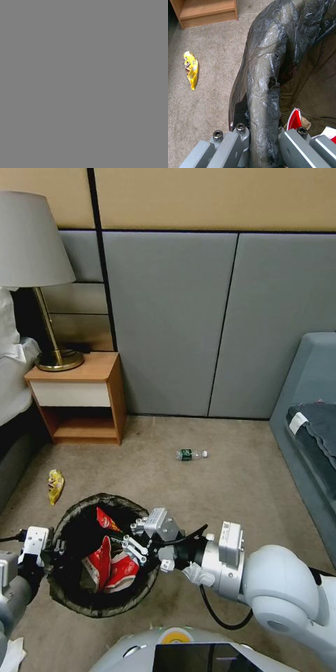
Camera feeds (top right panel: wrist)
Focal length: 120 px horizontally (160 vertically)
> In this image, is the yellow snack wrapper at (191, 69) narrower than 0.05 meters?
No
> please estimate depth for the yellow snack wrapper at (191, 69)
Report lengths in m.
0.637
